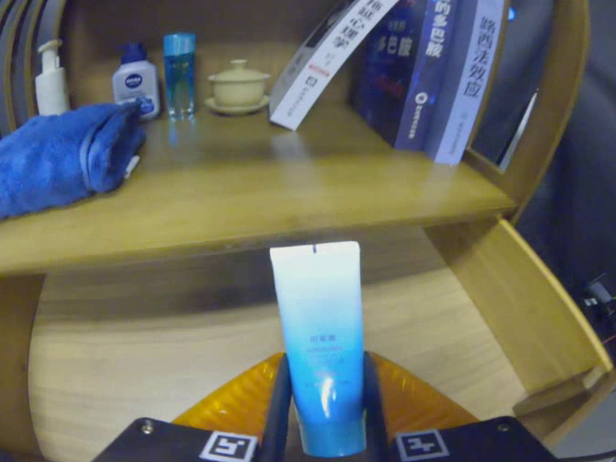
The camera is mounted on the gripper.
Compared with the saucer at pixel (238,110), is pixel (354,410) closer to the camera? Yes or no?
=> Yes
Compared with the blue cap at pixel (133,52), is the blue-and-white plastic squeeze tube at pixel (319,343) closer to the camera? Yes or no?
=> Yes
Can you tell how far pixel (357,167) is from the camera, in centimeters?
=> 26.1
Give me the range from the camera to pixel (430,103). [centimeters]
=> 26.6
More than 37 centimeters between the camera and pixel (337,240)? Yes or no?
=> No
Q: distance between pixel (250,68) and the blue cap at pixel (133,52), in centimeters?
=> 18.7
